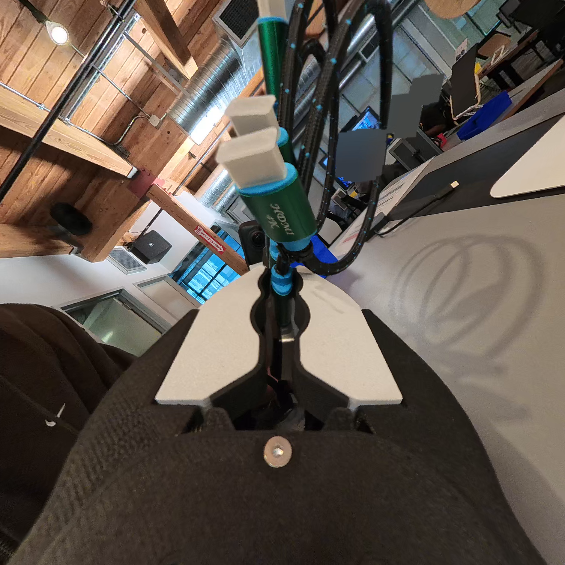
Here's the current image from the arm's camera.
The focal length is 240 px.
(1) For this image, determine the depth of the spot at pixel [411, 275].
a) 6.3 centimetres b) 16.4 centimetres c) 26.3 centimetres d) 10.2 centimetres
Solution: c
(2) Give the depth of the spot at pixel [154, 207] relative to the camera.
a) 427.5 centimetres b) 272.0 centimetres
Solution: a
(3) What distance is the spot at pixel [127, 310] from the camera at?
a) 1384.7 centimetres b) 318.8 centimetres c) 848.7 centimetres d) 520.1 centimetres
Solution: b
